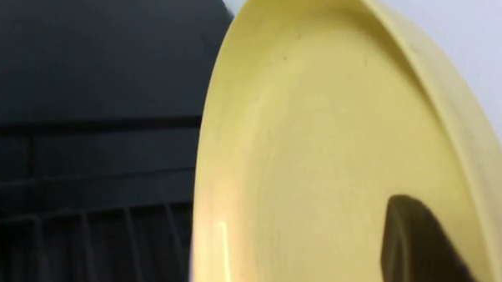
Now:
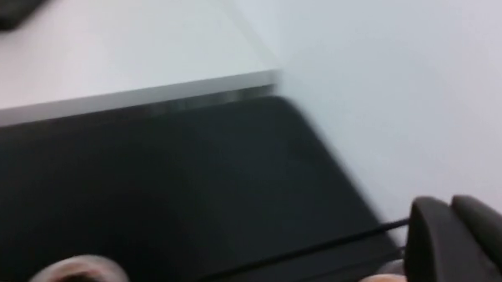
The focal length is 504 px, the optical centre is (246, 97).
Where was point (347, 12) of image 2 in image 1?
out of view
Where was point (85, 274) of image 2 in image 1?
out of view
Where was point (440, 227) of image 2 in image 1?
on the gripper
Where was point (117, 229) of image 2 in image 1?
out of view
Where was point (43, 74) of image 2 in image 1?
out of view
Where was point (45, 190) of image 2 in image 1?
out of view
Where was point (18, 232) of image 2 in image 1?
out of view
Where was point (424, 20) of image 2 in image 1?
out of view
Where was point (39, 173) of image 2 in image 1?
out of view
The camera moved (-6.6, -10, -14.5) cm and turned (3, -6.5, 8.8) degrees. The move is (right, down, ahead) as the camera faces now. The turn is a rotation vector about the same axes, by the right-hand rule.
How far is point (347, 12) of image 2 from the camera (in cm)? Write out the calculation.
In image 1: out of view, so can't triangulate
Depth by eye ≈ 60.8 cm
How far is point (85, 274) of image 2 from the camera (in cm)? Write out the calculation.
In image 1: out of view, so can't triangulate
Depth by eye ≈ 52.8 cm
